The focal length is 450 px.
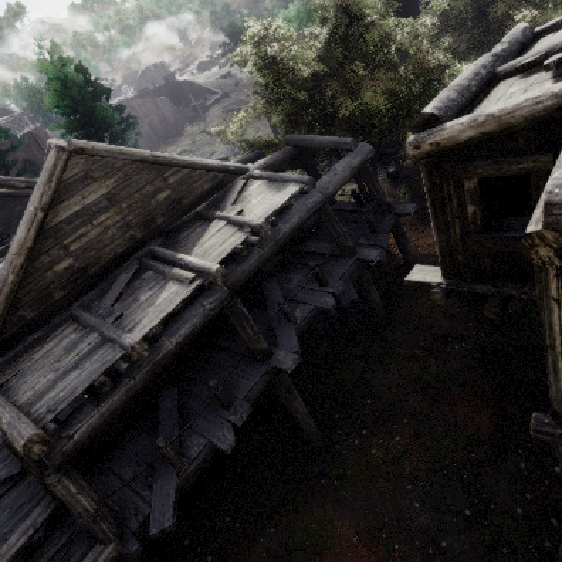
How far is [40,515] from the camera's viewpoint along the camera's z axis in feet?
32.2

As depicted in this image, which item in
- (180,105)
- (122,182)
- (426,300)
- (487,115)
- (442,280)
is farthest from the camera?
(180,105)

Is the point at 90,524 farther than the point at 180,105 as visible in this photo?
No

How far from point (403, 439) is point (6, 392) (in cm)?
900

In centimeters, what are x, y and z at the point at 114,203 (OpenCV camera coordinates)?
(-400, -188, 1073)

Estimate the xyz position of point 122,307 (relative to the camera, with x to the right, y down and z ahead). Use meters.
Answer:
(-3.43, 0.53, 9.90)

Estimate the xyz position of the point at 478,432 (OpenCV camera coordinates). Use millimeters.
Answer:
(4837, 3642, 11547)

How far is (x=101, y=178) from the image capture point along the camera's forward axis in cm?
1043

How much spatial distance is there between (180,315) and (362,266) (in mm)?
5995

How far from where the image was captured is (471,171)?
6.51 m

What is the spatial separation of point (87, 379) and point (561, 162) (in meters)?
8.11

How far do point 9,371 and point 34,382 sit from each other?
34.4 inches

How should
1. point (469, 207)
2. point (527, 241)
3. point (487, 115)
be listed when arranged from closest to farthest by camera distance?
point (527, 241) < point (487, 115) < point (469, 207)

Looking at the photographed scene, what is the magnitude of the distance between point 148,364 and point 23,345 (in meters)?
2.77

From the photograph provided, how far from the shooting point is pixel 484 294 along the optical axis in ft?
24.9

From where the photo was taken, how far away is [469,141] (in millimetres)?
6269

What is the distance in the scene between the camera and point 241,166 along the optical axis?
13262 millimetres

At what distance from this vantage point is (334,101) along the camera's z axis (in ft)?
47.9

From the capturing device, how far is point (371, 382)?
1309 cm

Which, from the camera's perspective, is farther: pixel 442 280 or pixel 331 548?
pixel 331 548

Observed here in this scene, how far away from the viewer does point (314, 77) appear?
1502 centimetres

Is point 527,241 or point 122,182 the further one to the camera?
point 122,182

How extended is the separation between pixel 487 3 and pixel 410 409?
59.4ft
